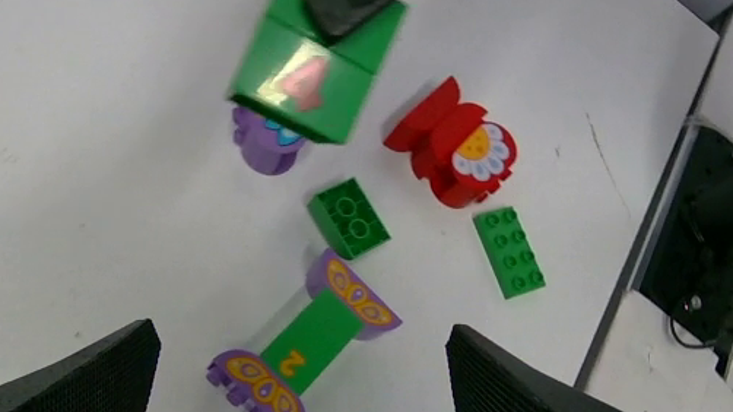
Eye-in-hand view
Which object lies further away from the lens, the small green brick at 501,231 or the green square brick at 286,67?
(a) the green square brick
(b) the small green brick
b
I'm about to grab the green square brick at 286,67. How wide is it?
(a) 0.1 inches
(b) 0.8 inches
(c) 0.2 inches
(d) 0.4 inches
b
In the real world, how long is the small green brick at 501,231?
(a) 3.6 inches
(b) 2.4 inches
b
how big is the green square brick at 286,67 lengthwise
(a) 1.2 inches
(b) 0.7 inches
a
